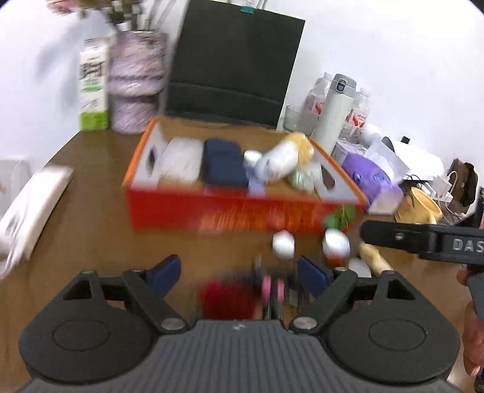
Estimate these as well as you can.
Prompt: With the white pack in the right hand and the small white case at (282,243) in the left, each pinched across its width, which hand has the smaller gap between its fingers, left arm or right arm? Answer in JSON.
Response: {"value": "left arm"}

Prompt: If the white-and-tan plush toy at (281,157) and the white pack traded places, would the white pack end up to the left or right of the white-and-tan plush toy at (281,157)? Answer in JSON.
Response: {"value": "right"}

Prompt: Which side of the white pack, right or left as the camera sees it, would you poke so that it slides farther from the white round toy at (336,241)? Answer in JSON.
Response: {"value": "right"}

